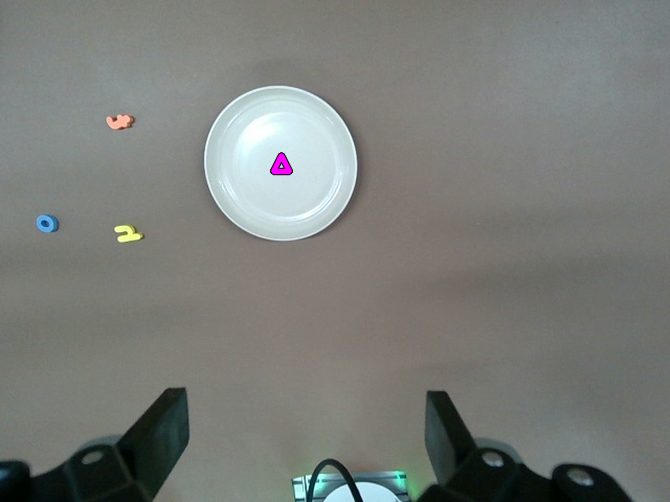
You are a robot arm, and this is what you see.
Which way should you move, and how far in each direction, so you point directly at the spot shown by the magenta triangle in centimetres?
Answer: left 6.2 cm; up 13.4 cm
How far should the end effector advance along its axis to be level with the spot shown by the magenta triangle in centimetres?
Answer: 40.2 cm
